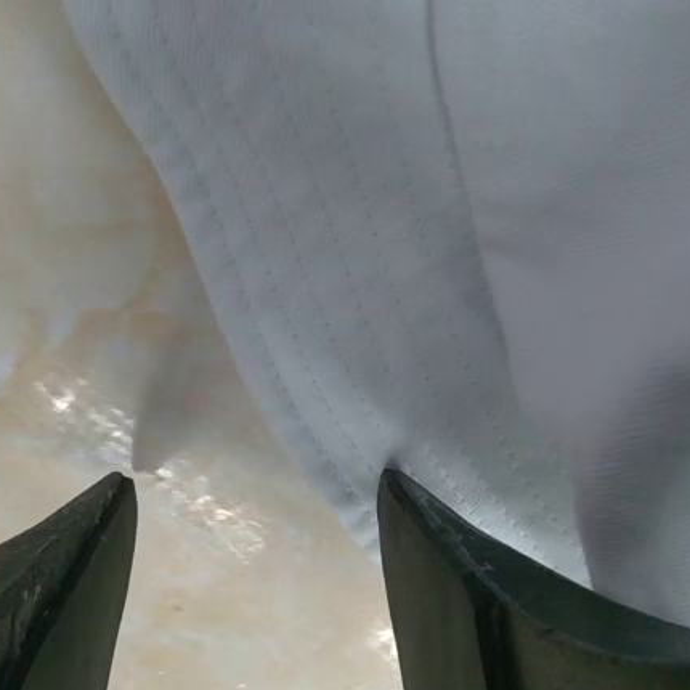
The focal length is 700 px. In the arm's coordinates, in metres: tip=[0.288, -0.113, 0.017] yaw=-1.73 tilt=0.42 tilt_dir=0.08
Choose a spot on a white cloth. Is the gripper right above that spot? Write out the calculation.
White cloth: pixel (589, 241)
Going straight down, the gripper lands at: (257, 478)
Offset right in the image ~ 0.057 m
Offset up in the image ~ 0.056 m
Image right, in the arm's axes = (cos(yaw), sin(yaw)) = (cos(-1.73), sin(-1.73)) = (-0.159, -0.987)
Image up, in the arm's axes = (-sin(yaw), cos(yaw)) = (0.987, -0.159)
Move = offset right * image right + offset up * image up = 0.057 * (-0.159, -0.987) + 0.056 * (0.987, -0.159) = (0.046, -0.065) m
Goal = tip + move = (0.288, -0.113) + (0.046, -0.065) = (0.334, -0.178) m
Distance to move = sqrt(0.046**2 + (-0.065)**2) = 0.080 m
Lined up (within 0.02 m)? 0.080 >= 0.02, so no
